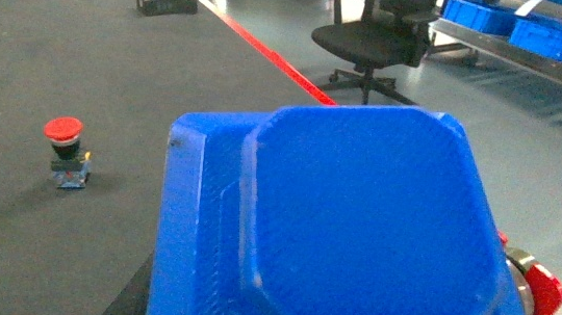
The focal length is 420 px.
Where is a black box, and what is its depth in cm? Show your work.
Pixel: (167, 2)
Endpoints: (136, 3), (197, 0)
Apparent size = √((197 - 136)² + (3 - 0)²) = 61 px
True size ≈ 15.4 cm
Depth = focal length · true size / apparent size = 420 · 15.4 / 61 = 106.0 cm
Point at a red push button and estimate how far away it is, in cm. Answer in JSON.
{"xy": [67, 151], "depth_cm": 46.3}
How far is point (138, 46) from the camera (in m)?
0.901
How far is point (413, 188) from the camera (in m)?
0.064
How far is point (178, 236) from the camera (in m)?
0.071
